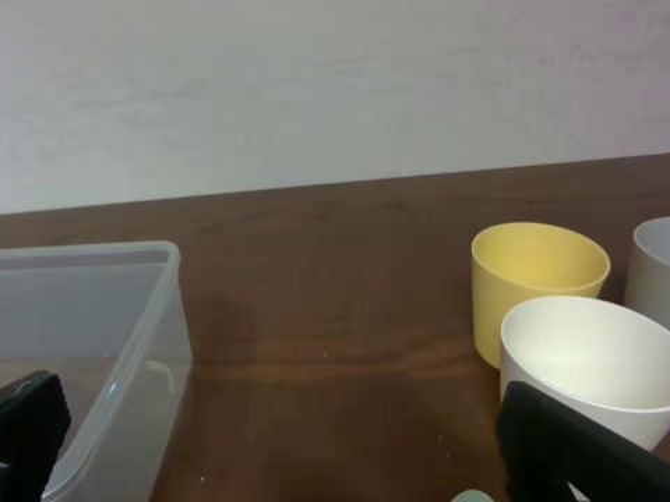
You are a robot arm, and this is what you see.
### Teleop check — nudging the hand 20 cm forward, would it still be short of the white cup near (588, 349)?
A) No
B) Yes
A)

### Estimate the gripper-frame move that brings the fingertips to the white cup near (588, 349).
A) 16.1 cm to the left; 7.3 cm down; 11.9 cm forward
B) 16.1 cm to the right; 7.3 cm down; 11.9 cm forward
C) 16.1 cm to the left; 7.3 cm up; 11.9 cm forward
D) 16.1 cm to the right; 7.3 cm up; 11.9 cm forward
B)

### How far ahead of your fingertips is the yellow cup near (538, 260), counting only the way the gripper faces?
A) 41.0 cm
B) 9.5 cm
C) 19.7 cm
C)

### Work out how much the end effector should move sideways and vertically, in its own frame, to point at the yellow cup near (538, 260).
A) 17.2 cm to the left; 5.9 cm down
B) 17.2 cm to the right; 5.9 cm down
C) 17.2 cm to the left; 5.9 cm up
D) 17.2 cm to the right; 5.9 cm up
B)

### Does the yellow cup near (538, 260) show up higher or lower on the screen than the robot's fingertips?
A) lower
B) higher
B)

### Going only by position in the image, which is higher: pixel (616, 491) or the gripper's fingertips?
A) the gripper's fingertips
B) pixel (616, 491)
A)

